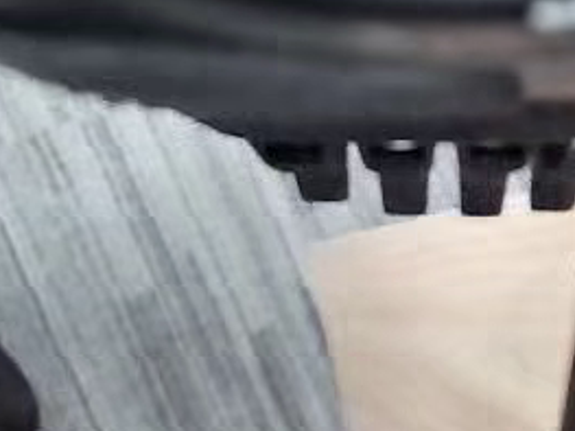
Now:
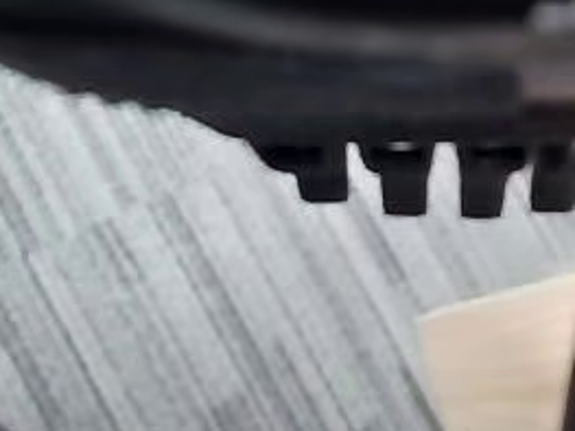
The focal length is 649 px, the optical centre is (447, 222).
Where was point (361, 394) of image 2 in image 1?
[261, 304]
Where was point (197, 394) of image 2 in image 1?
[113, 288]
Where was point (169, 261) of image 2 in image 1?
[96, 173]
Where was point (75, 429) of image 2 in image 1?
[3, 305]
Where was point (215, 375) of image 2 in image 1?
[130, 274]
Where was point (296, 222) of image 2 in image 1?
[218, 156]
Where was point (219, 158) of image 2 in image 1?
hidden
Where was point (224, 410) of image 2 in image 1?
[136, 303]
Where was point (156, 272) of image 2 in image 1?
[83, 181]
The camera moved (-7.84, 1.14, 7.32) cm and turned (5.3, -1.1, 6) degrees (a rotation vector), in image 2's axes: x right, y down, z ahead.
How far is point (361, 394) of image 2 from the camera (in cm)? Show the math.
In image 1: (261, 304)
Lens distortion: small
Corrected for the turn = (261, 304) rotated by (-5.3, 1.1, -6) degrees = (284, 384)
Disparity in x = 284 − 361 = -77 px
Pixels from centre = 284 − 447 = -163 px
Depth = (focal length × move right − pixels from centre × move ahead) / disparity = (649 × (-7.84) − (-163) × 7.32) / (-77) = (-5088.16 − (-1193.16)) / (-77) = -3895 / (-77) = 50.6 cm
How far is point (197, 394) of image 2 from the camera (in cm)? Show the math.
In image 1: (113, 288)
Lens distortion: small
Corrected for the turn = (113, 288) rotated by (-5.3, 1.1, -6) degrees = (135, 383)
Disparity in x = 135 − 197 = -62 px
Pixels from centre = 135 − 447 = -312 px
Depth = (focal length × move right − pixels from centre × move ahead) / disparity = (649 × (-7.84) − (-312) × 7.32) / (-62) = (-5088.16 − (-2283.84)) / (-62) = -2804.32 / (-62) = 45.2 cm
